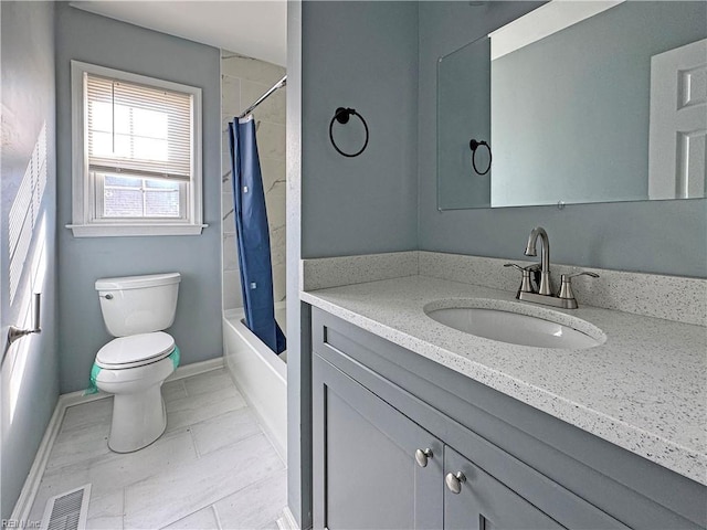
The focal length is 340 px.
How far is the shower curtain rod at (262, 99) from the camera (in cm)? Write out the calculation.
Edge pixels: (240, 118), (287, 78)
Actual span ~ 37.2 cm
Span in pixels = sqrt((287 - 240)**2 + (118 - 78)**2) = 62 px
Depth = focal length * actual span / span in pixels = 340 * 37.2 / 62 = 204.0 cm
